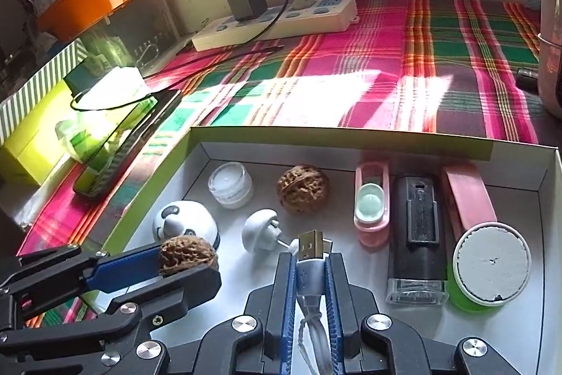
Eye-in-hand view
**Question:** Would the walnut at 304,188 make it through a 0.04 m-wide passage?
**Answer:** yes

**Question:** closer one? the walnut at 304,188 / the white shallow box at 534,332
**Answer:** the white shallow box

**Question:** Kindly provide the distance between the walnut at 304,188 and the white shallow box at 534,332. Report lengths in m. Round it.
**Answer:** 0.14 m

